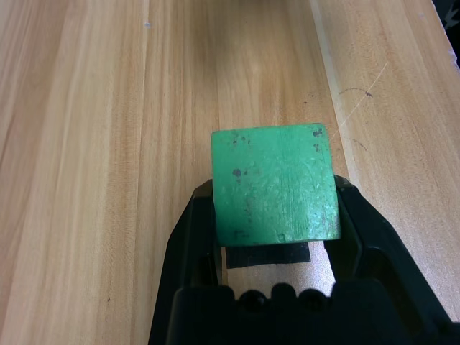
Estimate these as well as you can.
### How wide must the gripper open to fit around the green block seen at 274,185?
~0.043 m.

